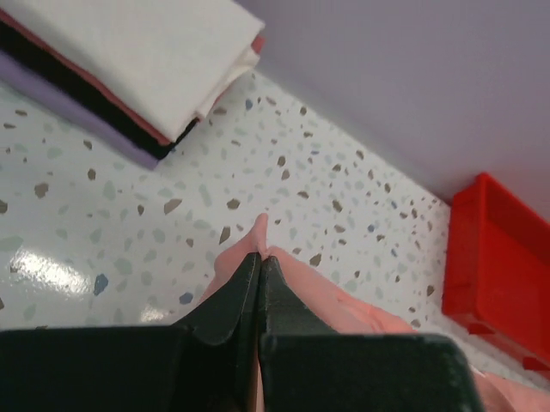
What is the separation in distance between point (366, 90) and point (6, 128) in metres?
0.494

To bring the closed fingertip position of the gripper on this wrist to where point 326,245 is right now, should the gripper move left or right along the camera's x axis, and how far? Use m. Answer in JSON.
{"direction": "right", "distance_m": 0.076}

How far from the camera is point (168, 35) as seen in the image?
364 millimetres

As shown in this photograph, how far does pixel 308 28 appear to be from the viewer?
50.5 cm

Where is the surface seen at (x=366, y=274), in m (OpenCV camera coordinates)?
(0.130, 0.099, 0.507)

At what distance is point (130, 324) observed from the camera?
0.339 metres

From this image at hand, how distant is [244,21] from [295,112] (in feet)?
0.552

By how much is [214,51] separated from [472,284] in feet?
1.637

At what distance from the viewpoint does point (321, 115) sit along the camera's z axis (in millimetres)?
589

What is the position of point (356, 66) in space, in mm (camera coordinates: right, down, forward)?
(120, -227, 530)

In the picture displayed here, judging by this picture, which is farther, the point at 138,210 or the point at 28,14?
the point at 138,210

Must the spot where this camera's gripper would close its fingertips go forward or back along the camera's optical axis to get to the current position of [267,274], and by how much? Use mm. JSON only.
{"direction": "back", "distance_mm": 31}

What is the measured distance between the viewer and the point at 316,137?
0.562 metres

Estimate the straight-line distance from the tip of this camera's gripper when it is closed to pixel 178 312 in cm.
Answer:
25.6

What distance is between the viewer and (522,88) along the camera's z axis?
0.482 m

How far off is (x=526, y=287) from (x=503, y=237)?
10.9cm

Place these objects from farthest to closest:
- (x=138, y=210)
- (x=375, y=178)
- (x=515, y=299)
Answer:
(x=515, y=299) → (x=375, y=178) → (x=138, y=210)

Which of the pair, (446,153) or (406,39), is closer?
(406,39)

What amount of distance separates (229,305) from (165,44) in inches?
13.98

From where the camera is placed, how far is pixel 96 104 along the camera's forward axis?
36.7 centimetres

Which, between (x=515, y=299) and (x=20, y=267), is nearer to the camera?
(x=20, y=267)

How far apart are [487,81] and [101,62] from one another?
0.509 m

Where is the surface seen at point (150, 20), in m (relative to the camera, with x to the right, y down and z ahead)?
(-0.140, -0.204, 0.358)

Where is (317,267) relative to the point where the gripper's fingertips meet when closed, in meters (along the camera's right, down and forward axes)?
(0.060, 0.058, 0.322)

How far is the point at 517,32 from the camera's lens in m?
0.427

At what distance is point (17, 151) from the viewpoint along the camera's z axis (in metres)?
0.347

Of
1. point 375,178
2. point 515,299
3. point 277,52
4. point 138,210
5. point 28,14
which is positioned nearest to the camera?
point 28,14
